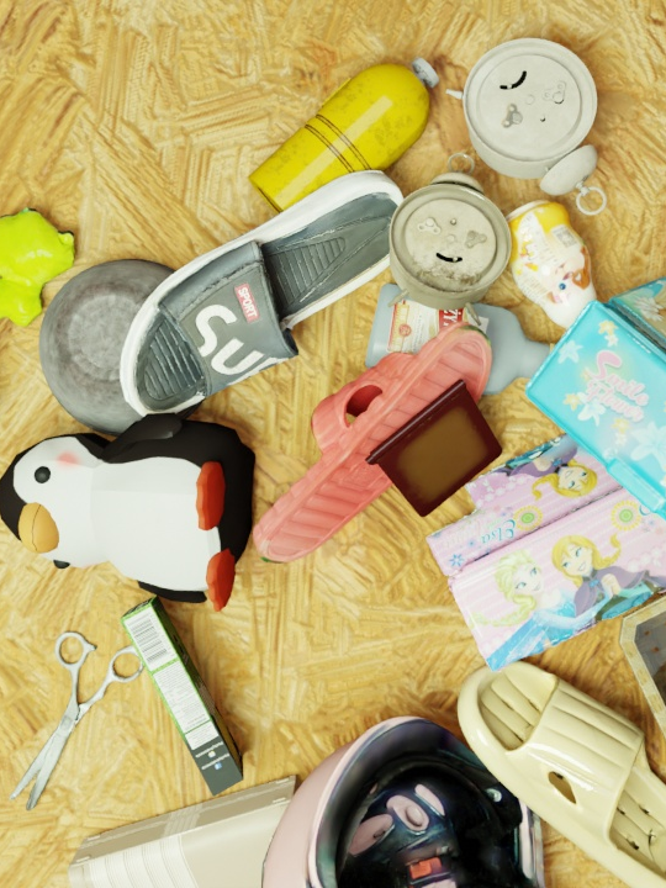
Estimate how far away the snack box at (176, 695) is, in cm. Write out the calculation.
Endpoints: (137, 605), (232, 786)
True size ≈ 15.6 cm
Apparent size = √((232 − 137)² + (786 − 605)²) = 204 px
Focal length ≈ 1130 px
Depth = focal length × true size ÷ apparent size = 1130 × 15.6 ÷ 204 = 86.4 cm
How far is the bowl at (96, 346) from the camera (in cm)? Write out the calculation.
Endpoints: (130, 258), (93, 430)
True size ≈ 13.8 cm
Apparent size = √((130 − 93)² + (430 − 258)²) = 176 px
Depth = focal length × true size ÷ apparent size = 1130 × 13.8 ÷ 176 = 88.6 cm
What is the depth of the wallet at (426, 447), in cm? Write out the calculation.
Endpoints: (369, 464), (467, 384)
True size ≈ 9.7 cm
Apparent size = √((467 − 369)² + (464 − 384)²) = 127 px
Depth = focal length × true size ÷ apparent size = 1130 × 9.7 ÷ 127 = 86.3 cm
